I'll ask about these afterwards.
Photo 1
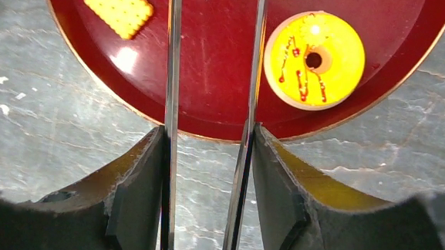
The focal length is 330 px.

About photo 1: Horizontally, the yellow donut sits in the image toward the right.
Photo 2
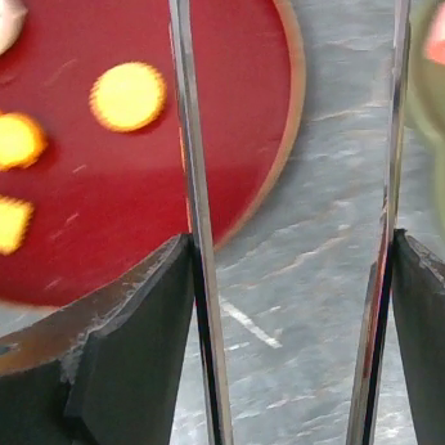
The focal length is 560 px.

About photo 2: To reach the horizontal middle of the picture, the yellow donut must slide right.
